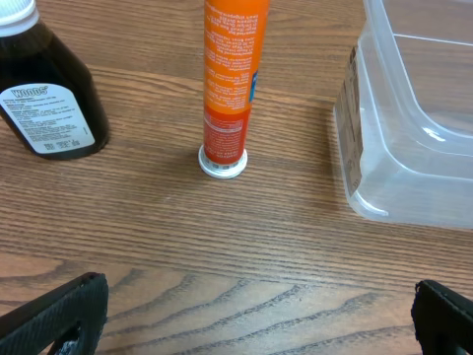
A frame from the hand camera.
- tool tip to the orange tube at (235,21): 10.0 cm.
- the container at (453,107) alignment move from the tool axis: Right 18.3 cm / up 0.0 cm.
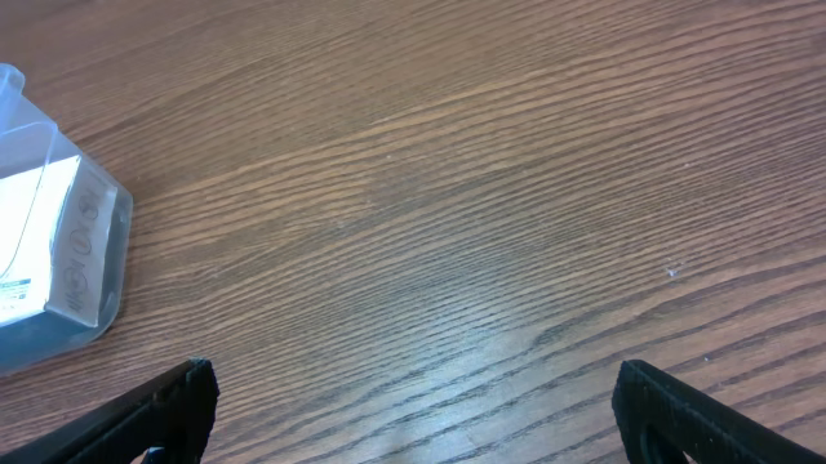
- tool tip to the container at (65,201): 24.0 cm.
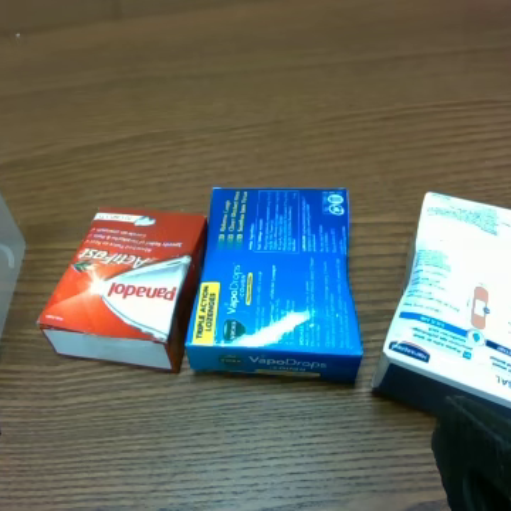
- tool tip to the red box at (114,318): 14.1 cm.
